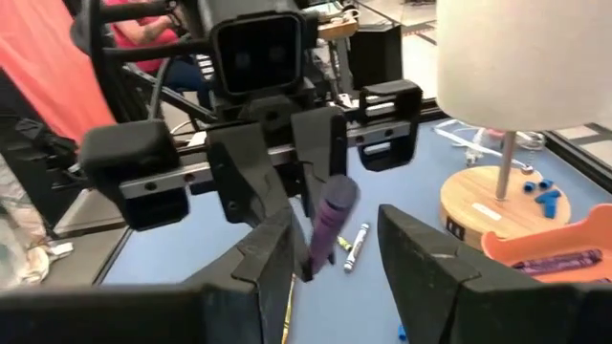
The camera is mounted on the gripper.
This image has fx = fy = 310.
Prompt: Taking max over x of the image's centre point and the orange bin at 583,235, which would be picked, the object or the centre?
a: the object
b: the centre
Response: a

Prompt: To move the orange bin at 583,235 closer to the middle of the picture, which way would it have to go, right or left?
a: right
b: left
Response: b

